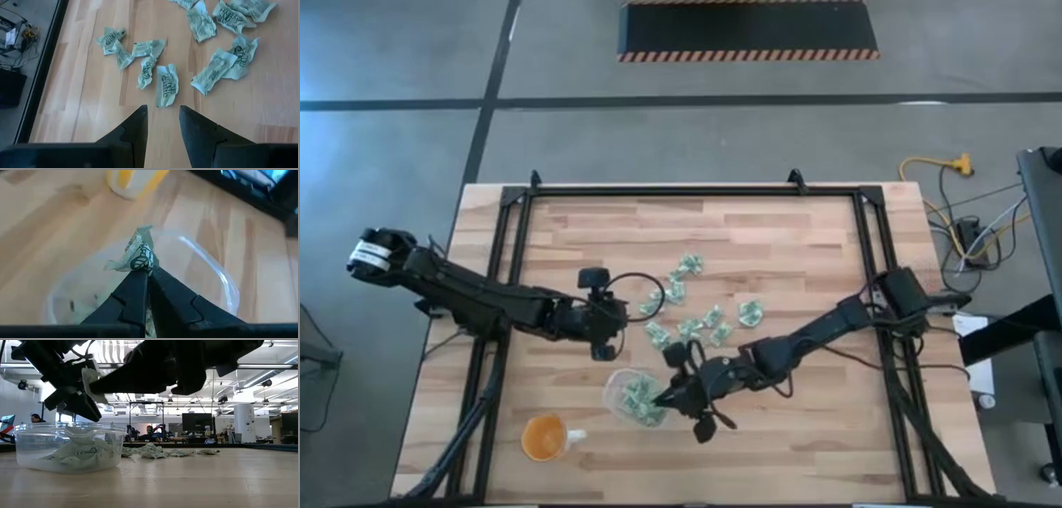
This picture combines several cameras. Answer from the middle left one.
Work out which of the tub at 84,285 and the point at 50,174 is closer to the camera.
The tub at 84,285
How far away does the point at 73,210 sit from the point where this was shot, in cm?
25.2 cm
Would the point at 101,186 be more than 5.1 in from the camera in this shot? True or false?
True
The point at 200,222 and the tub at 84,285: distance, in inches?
7.8 in
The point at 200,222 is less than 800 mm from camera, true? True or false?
True
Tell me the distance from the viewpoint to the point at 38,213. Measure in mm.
230 mm
